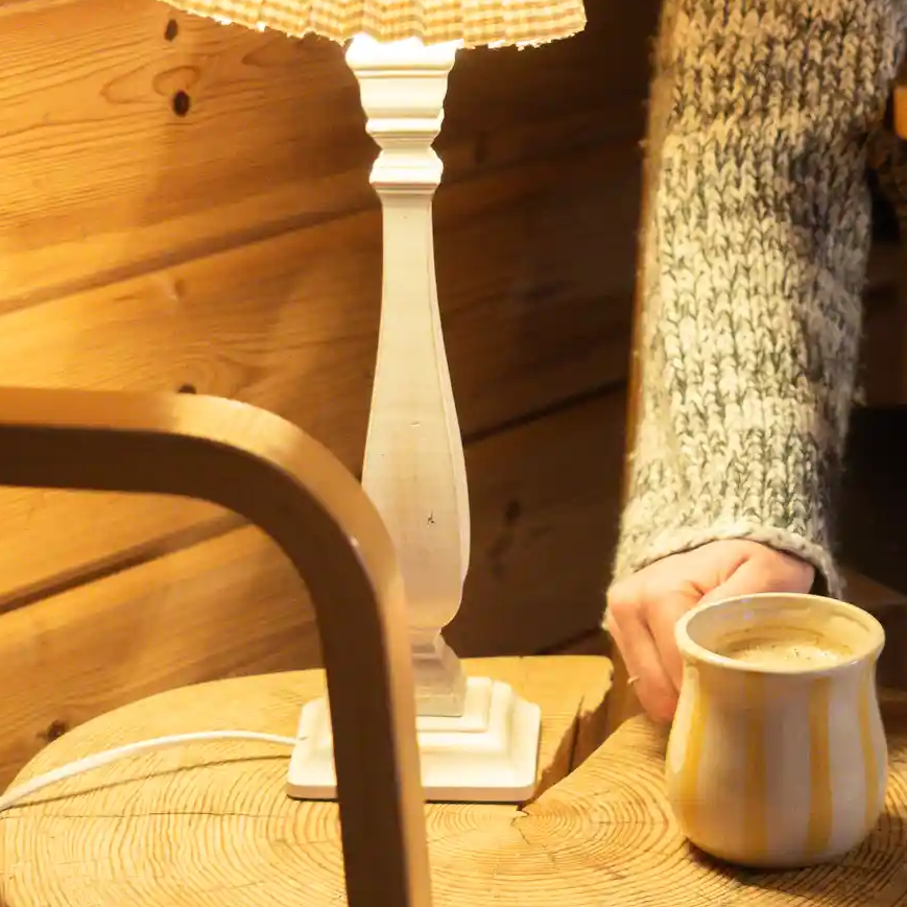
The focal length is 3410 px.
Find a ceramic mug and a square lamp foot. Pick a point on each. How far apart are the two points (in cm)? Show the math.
Ceramic mug: at (777, 729), depth ≈ 128.6 cm
Square lamp foot: at (445, 749), depth ≈ 141.3 cm
Gap in the image plane ≈ 13.2 cm
Depth gap = 141.3 − 128.6 = 12.7 cm
Straight-line distance = √(gap in the image plane² + depth gap²) = √(13.2² + 12.7²) = 18.3 cm
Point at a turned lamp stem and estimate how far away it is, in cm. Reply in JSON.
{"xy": [415, 359], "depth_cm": 139.6}
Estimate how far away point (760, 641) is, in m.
1.343
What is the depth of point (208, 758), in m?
1.426
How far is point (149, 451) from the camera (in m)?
1.091
